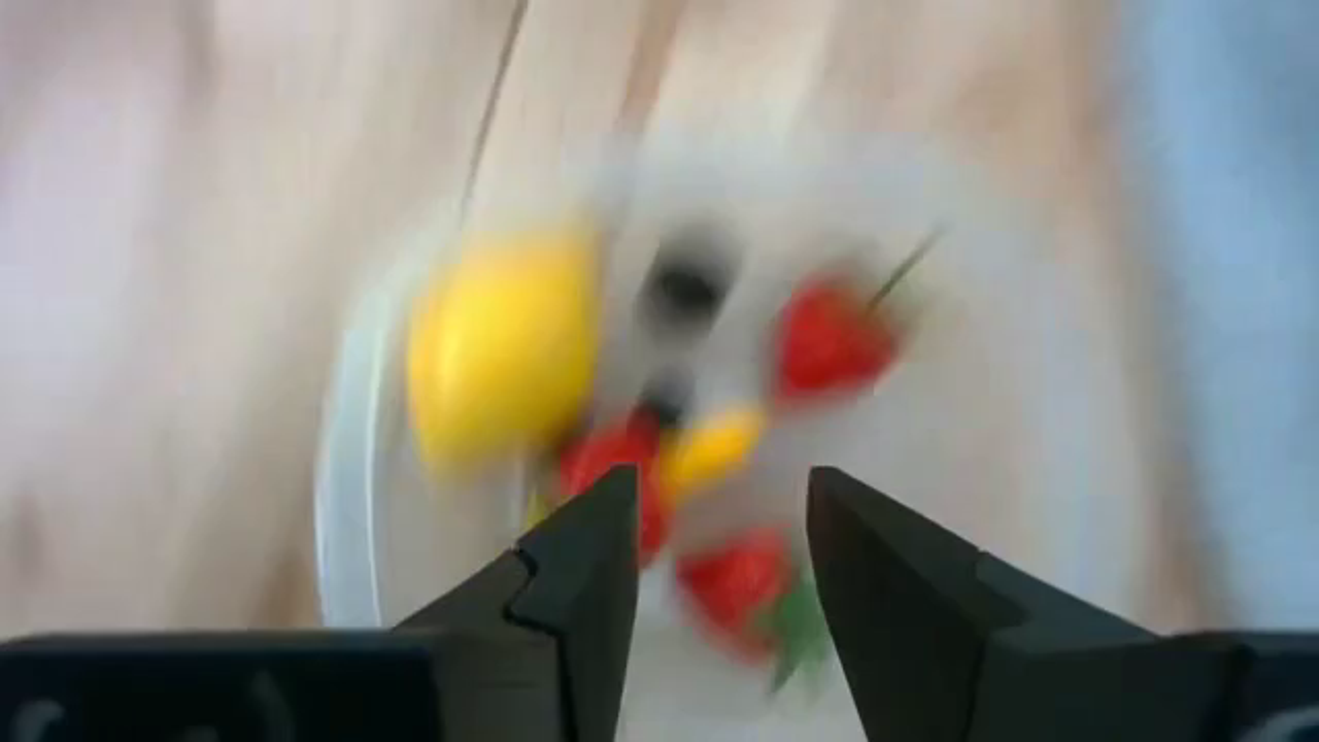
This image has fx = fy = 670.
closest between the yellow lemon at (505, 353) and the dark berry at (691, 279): yellow lemon
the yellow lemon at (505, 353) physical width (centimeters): 3.7
